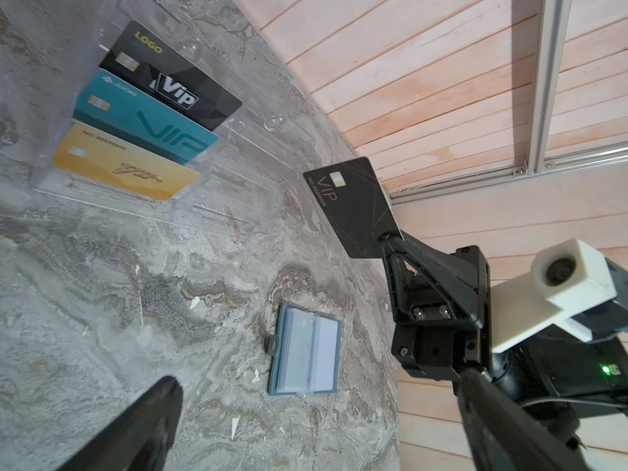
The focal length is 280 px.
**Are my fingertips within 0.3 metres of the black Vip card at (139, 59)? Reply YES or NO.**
YES.

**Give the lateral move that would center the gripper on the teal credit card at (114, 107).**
0.135 metres left.

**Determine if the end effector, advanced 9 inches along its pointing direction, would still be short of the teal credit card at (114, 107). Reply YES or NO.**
NO.

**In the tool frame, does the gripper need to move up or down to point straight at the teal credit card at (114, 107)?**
Up.

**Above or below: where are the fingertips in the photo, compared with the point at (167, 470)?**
Above.

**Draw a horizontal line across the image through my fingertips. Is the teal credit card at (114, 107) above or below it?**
Above.

